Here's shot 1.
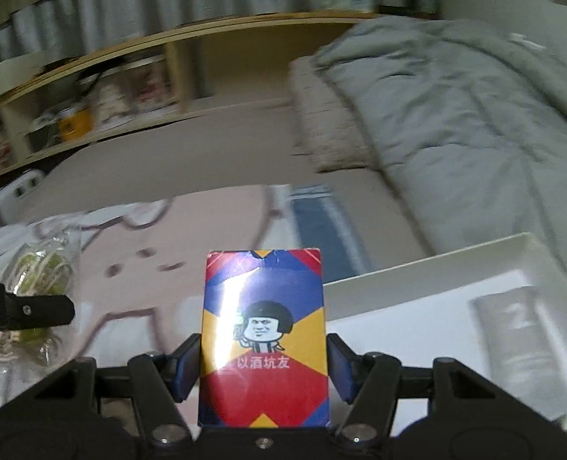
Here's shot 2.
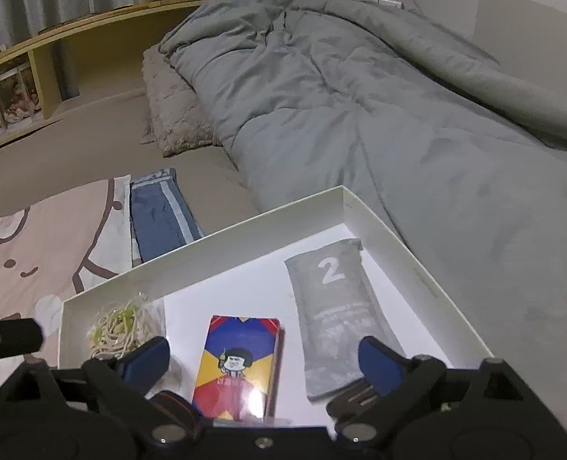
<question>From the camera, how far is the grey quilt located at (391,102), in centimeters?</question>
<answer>Approx. 40.4 cm</answer>
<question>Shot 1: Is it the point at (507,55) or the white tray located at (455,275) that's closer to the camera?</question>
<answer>The white tray located at (455,275)</answer>
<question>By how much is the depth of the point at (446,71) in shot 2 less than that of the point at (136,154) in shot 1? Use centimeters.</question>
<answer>35.1 cm</answer>
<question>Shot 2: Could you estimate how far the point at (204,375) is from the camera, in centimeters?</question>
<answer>Approx. 23.1 cm</answer>
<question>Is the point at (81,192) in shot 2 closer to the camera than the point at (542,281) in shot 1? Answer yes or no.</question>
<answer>No</answer>
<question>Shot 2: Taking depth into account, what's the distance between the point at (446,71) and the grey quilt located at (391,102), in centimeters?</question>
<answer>Approx. 16.9 cm</answer>
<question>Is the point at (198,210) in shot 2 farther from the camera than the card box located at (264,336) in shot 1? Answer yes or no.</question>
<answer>Yes</answer>
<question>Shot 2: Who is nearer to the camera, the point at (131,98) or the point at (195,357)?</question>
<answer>The point at (195,357)</answer>
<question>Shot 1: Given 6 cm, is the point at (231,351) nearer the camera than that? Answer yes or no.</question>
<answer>No</answer>
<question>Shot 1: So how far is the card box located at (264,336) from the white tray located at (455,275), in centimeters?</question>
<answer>Approx. 24.0 cm</answer>
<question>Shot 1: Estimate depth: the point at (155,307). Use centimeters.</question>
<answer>Approx. 35.7 cm</answer>
